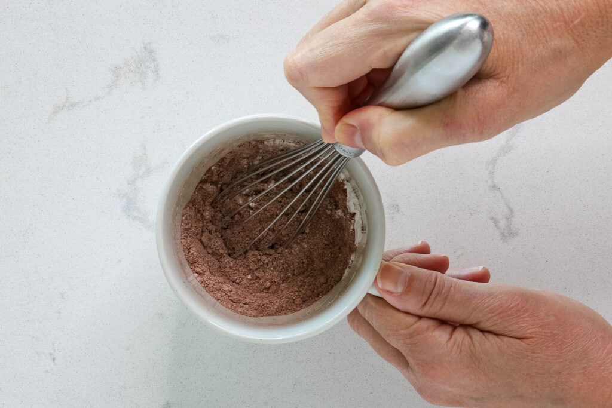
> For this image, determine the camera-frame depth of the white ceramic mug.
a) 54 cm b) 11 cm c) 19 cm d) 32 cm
d) 32 cm
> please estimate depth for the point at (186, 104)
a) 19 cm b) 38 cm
b) 38 cm
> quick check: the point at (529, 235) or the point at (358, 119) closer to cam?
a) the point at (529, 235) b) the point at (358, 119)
b) the point at (358, 119)
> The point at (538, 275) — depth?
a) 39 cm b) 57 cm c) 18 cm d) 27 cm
a) 39 cm
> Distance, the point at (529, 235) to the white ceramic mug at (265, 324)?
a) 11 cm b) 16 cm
b) 16 cm
